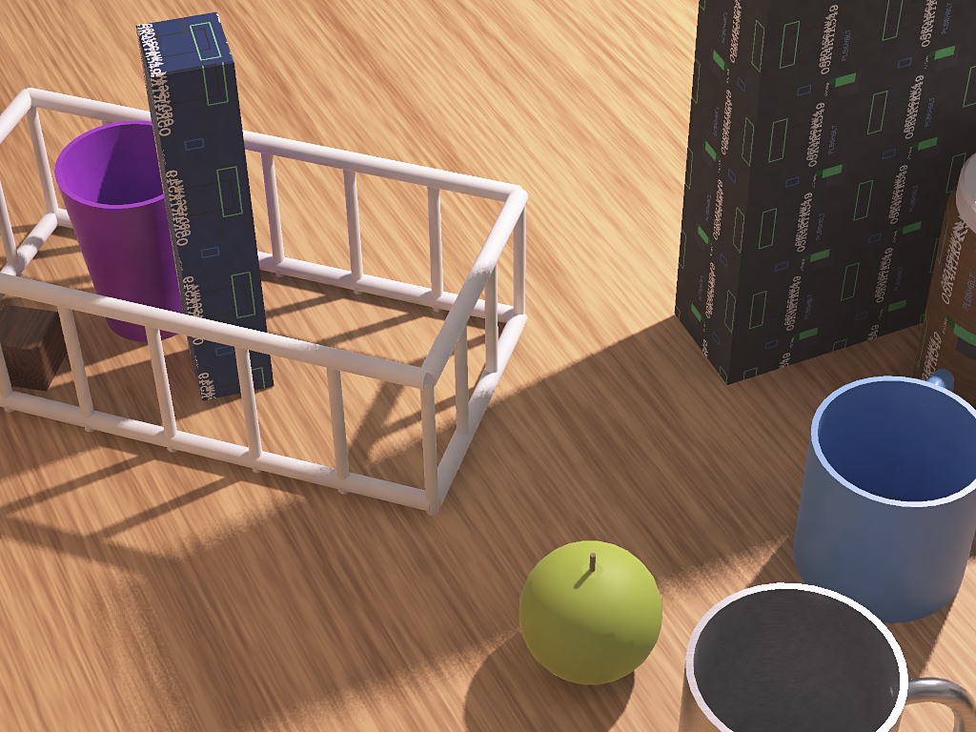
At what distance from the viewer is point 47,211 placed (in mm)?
1103

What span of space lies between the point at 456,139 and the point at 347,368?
31.0cm

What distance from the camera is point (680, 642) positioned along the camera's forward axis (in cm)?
89.1

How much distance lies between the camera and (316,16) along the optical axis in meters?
1.261

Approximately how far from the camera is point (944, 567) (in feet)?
2.882

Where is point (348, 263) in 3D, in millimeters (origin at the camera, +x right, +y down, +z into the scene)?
(-79, -58, 1085)

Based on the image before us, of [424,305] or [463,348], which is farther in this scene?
[424,305]

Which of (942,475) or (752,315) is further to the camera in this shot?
(752,315)

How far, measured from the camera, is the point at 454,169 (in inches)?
45.08

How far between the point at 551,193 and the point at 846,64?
0.273m

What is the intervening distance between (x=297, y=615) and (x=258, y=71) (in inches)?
17.29

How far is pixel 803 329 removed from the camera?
3.301 ft

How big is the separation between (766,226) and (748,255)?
0.018 meters

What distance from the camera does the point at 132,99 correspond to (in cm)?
119.8

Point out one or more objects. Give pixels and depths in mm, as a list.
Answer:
- cup (121, 233): 975 mm
- box (206, 190): 914 mm

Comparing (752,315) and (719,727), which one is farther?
(752,315)

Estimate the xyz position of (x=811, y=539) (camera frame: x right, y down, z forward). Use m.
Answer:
(0.150, 0.081, 0.894)

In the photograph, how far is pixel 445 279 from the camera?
1074 millimetres
